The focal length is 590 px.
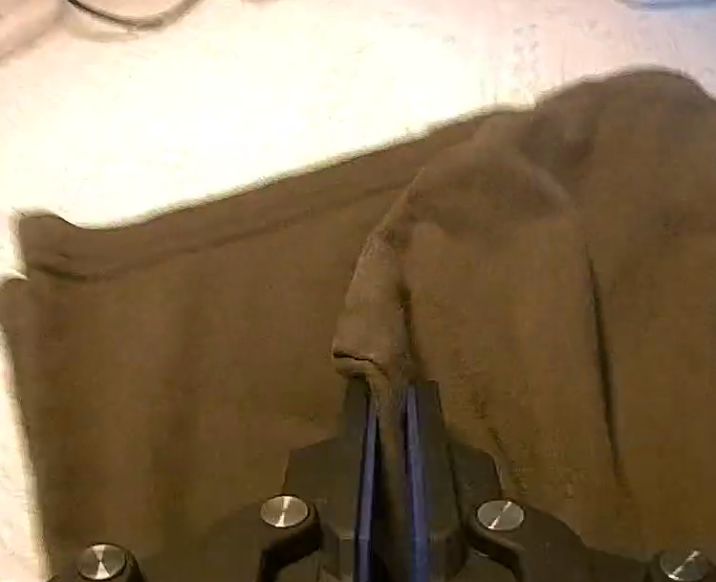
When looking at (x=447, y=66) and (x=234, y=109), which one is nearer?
(x=234, y=109)

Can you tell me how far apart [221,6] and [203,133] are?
97 millimetres

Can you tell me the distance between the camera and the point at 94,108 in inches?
8.00

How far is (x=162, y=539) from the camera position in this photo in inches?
4.44

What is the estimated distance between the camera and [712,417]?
0.131 metres

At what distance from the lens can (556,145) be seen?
0.174 m

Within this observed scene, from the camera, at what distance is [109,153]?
0.190 m

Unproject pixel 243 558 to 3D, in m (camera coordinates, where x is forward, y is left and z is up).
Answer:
(0.071, 0.015, -0.035)

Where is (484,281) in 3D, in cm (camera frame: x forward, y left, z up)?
(14.8, -3.2, 0.2)

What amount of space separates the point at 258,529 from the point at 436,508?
0.082ft

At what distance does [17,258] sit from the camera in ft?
0.528

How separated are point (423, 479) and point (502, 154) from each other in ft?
0.361

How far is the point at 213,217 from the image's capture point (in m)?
0.169

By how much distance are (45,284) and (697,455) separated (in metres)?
0.178

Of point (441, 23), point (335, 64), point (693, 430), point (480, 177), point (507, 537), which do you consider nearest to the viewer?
point (507, 537)

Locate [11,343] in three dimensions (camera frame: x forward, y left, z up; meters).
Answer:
(0.138, 0.093, -0.015)

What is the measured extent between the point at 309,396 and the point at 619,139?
0.431 feet

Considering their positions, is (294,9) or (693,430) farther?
(294,9)

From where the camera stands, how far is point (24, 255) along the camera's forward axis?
0.151 metres

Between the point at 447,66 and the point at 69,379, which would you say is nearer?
the point at 69,379

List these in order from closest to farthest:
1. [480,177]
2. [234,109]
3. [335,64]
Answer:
[480,177] → [234,109] → [335,64]

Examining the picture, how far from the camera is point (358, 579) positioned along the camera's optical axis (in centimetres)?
7.1

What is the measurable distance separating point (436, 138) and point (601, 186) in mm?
59
